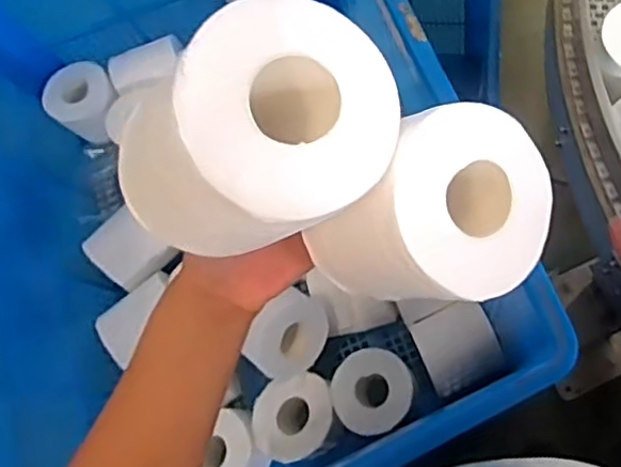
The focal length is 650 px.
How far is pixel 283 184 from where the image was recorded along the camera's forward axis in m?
0.285

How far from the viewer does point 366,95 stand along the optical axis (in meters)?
0.306

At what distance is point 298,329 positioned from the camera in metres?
0.951

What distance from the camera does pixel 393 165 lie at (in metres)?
0.311

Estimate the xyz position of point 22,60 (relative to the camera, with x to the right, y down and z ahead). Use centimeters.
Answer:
(-44.1, -28.5, 110.1)

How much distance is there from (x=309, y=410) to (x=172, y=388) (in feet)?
1.753

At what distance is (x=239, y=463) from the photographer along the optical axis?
93.7cm

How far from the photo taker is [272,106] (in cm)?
33.1

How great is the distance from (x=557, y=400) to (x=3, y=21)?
1.283 metres

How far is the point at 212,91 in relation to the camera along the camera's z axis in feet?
0.900

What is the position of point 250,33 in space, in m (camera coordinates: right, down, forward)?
(-0.025, -0.089, 0.286)

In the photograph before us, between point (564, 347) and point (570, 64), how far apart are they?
450 millimetres

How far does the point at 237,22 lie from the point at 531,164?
0.180 m

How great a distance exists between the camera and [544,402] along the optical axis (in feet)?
4.756

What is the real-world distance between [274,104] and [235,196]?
76 mm

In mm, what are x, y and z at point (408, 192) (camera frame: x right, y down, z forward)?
(49, -21, 313)

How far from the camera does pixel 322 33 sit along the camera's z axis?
0.300 metres
